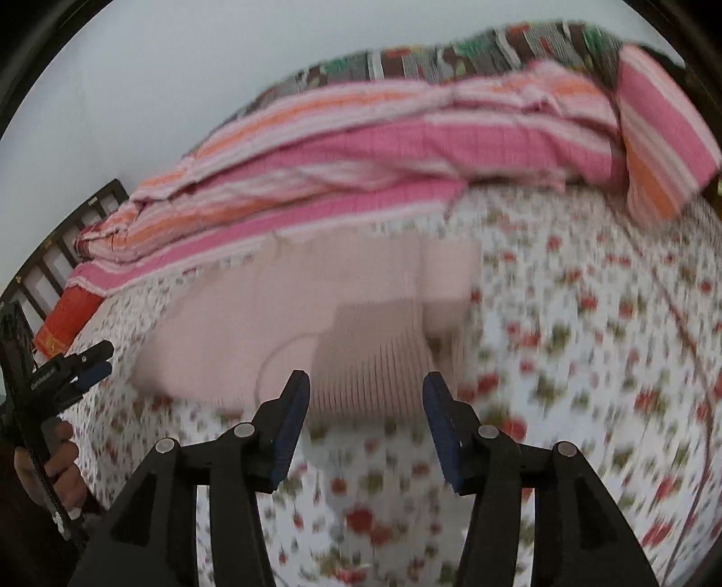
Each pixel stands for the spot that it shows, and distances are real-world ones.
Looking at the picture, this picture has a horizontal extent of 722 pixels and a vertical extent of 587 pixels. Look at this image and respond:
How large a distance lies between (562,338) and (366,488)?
176 mm

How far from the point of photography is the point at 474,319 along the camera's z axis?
21.9 cm

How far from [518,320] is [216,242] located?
54.6 centimetres

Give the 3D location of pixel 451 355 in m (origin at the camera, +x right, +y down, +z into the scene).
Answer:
(0.059, 0.033, 0.187)

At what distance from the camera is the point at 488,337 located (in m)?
0.200

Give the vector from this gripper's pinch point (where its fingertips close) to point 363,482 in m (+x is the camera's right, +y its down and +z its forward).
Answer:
(-0.003, 0.070, 0.017)

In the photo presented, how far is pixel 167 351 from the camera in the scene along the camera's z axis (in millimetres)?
230

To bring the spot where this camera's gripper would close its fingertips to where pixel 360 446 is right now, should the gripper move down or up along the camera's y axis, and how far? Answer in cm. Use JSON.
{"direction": "down", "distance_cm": 5.2}

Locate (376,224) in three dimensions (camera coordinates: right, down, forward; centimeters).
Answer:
(1.4, -11.9, 38.4)

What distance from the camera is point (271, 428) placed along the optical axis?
78 mm

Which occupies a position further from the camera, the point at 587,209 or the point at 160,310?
the point at 160,310

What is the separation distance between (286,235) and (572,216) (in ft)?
1.441

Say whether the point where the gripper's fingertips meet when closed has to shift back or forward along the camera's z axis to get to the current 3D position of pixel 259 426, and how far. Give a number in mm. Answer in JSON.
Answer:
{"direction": "back", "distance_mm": 50}

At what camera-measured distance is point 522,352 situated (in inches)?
7.03

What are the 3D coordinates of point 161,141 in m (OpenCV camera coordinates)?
(-0.720, -0.586, 0.643)

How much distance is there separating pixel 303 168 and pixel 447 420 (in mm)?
445

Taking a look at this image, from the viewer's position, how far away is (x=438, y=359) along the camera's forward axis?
0.188m

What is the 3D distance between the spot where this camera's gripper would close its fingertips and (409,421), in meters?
0.058

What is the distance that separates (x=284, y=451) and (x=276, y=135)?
1.544ft

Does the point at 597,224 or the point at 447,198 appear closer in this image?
the point at 597,224

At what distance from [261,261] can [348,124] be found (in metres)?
0.252

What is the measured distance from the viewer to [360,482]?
0.147 meters

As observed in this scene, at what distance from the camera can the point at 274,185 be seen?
1.440ft

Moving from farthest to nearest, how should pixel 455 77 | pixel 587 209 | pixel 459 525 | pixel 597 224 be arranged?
pixel 455 77 → pixel 587 209 → pixel 597 224 → pixel 459 525

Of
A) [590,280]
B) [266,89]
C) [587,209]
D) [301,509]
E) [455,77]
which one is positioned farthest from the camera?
[266,89]

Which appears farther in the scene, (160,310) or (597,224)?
(160,310)

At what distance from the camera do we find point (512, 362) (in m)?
0.176
